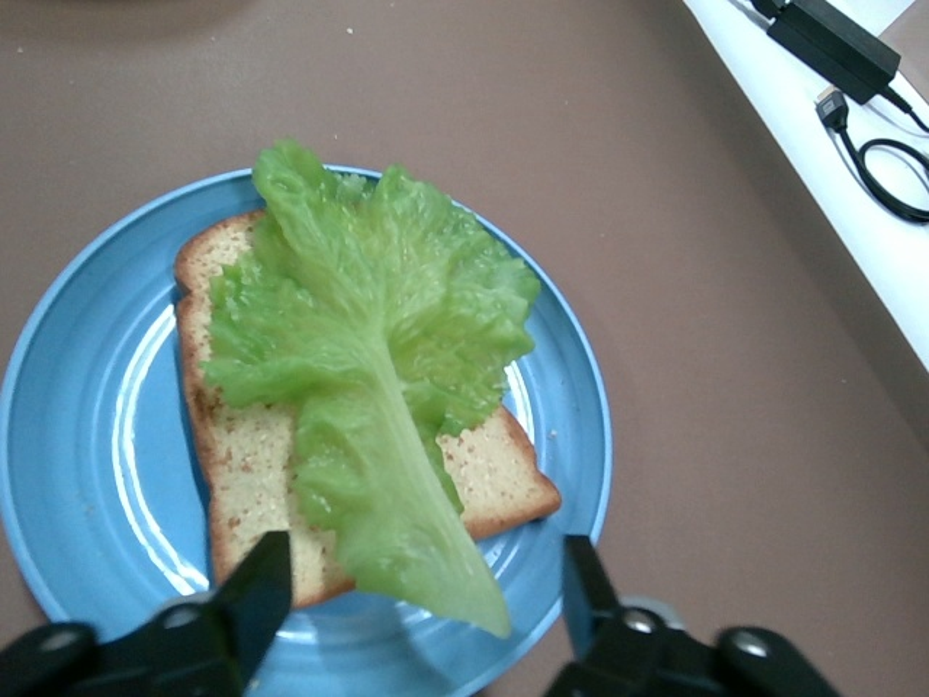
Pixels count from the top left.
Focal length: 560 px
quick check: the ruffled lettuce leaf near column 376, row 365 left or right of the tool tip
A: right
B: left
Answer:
B
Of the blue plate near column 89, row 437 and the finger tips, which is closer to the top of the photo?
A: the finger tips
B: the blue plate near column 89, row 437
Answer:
B
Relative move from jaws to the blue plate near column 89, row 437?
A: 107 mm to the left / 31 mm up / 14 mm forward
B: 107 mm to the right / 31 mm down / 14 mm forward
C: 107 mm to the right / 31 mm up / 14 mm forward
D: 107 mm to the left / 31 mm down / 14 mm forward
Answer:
A
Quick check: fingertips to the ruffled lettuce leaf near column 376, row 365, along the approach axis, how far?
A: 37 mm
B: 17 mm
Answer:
B
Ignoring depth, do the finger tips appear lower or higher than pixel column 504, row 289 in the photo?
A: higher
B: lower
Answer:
B
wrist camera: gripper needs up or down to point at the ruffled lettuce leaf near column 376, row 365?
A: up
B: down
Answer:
A
